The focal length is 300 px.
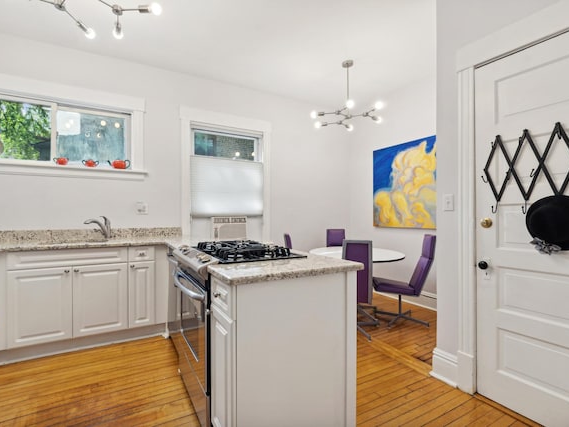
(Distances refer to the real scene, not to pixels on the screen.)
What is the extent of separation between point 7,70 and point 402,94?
14.3 feet

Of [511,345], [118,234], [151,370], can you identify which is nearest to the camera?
[511,345]

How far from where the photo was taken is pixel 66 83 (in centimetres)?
294

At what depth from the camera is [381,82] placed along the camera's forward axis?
3.81 metres

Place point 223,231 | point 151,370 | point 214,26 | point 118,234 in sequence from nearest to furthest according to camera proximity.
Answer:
point 151,370, point 214,26, point 118,234, point 223,231

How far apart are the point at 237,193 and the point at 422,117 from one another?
254 centimetres

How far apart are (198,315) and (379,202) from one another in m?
3.44

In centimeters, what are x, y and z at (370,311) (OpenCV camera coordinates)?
(101, 115, 353)

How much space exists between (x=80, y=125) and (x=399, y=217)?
398cm

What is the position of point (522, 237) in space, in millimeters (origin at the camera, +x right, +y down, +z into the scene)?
(1344, 135, 1717)

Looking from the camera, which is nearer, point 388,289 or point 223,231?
point 388,289

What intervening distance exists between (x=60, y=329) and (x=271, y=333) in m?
2.21

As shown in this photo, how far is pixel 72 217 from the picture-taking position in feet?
9.66

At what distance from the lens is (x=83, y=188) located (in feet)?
9.84

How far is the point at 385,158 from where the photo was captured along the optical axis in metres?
4.26

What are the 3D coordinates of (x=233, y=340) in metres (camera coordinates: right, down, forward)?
(-0.21, 0.52, 1.21)

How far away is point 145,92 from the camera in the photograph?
3.31 metres

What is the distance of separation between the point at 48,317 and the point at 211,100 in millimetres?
2819

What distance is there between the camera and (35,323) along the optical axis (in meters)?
2.36

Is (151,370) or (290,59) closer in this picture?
(151,370)

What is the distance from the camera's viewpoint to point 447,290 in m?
2.08

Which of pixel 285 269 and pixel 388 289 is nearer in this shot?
pixel 285 269

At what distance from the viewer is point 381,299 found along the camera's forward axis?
4.05m
